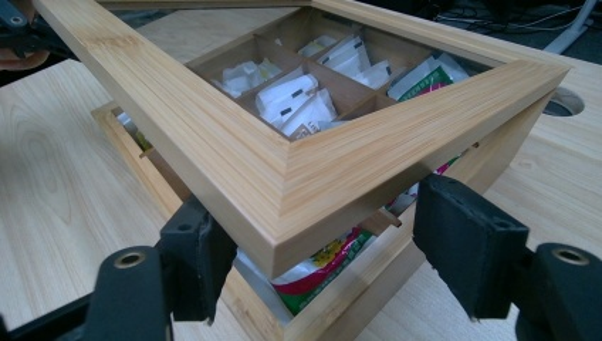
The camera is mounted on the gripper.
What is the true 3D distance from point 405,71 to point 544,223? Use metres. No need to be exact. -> 0.14 metres
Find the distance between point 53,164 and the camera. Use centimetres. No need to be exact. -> 31 centimetres
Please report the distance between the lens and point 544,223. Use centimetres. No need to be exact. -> 21 centimetres
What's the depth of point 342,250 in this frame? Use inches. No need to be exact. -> 6 inches
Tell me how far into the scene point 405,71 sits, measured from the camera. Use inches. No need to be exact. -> 9 inches
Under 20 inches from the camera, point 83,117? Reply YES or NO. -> YES
